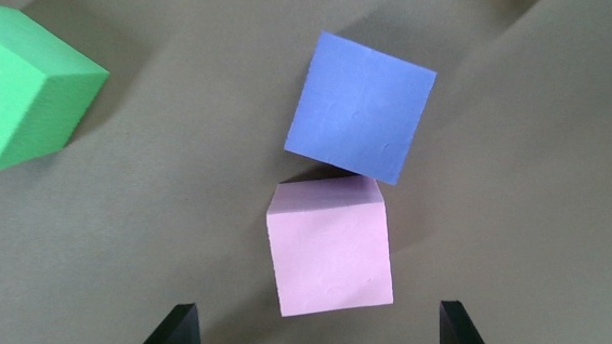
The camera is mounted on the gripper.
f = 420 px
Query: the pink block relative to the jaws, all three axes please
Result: Right by 1 millimeter / up by 22 millimeters / forward by 47 millimeters
